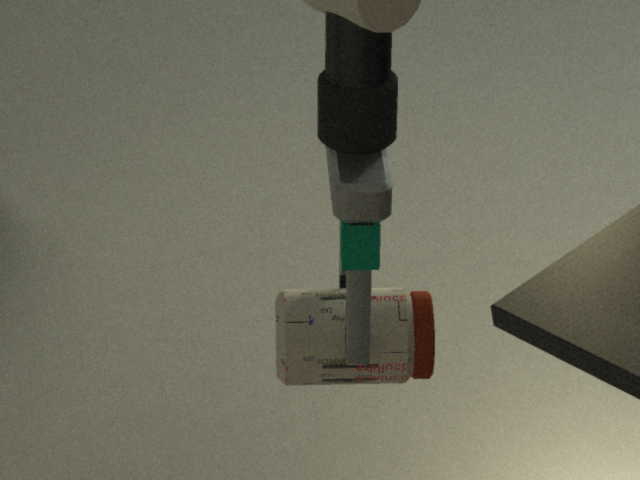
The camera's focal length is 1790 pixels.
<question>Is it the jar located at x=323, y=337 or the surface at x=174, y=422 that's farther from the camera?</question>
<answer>surface at x=174, y=422</answer>
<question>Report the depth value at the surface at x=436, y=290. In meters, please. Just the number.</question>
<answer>3.2</answer>
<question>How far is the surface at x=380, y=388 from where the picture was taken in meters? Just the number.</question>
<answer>2.9</answer>
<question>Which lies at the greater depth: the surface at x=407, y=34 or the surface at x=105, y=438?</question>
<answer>surface at x=407, y=34</answer>
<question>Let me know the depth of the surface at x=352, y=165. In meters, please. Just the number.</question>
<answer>1.2</answer>
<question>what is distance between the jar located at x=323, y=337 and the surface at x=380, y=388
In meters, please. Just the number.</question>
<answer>1.7</answer>
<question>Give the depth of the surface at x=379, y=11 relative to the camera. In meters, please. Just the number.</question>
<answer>1.2</answer>
